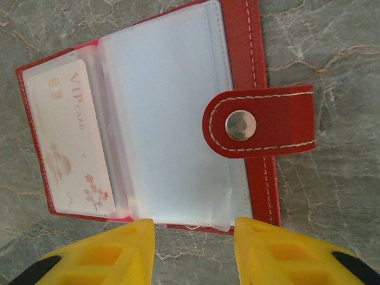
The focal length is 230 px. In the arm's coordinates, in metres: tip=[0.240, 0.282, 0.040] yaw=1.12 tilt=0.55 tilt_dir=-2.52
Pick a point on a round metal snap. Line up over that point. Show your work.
Round metal snap: at (240, 125)
Where the gripper would land: (208, 211)
Gap right in the picture ≈ 0.019 m
Gap up in the picture ≈ 0.044 m
Picture right, in the arm's axes = (cos(yaw), sin(yaw)) = (cos(1.12), sin(1.12)) = (0.436, 0.900)
Picture up, in the arm's axes = (-sin(yaw), cos(yaw)) = (-0.900, 0.436)
Move = gap right * picture right + gap up * picture up = 0.019 * (0.436, 0.900) + 0.044 * (-0.900, 0.436) = (-0.031, 0.036) m
Goal = tip + move = (0.240, 0.282) + (-0.031, 0.036) = (0.209, 0.318) m
Length of the move = sqrt((-0.031)^2 + 0.036^2) = 0.048 m
Lined up to begin with (within 0.02 m)? 0.048 >= 0.02, so no
